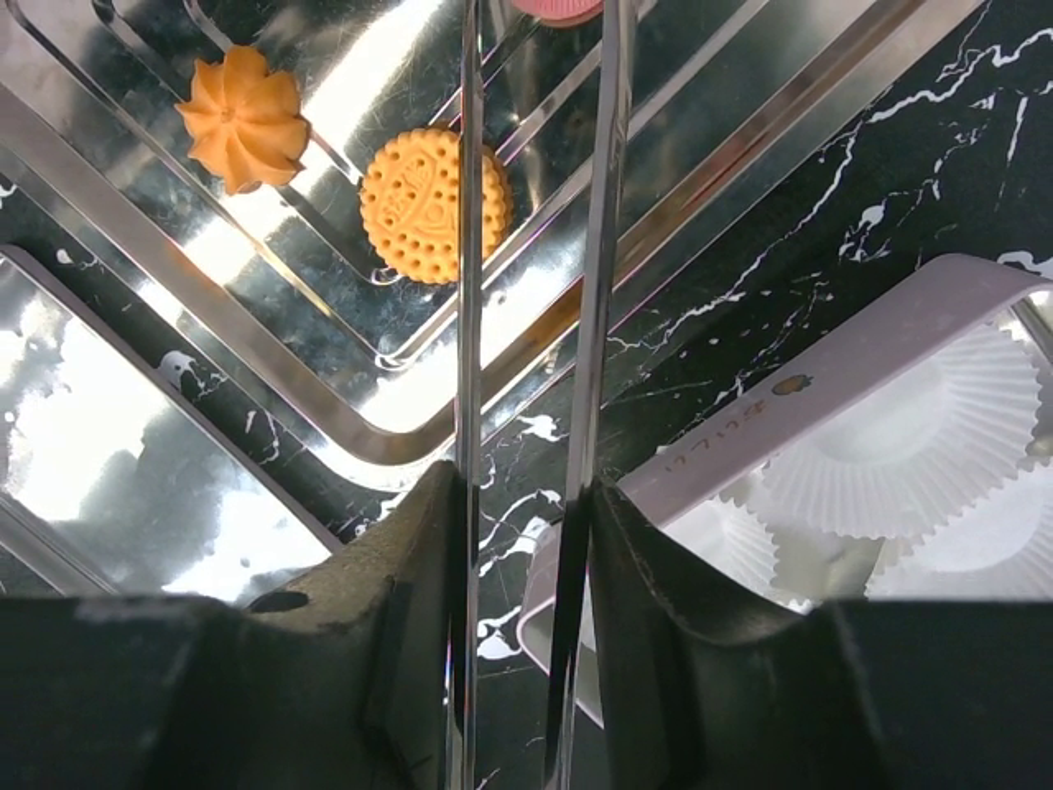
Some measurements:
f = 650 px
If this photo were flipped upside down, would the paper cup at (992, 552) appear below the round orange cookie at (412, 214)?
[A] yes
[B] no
B
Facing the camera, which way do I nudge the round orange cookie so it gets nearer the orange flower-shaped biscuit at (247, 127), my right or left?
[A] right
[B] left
A
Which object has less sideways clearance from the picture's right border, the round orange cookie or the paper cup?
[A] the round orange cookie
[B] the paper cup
B
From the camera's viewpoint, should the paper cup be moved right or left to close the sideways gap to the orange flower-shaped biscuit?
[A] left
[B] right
A
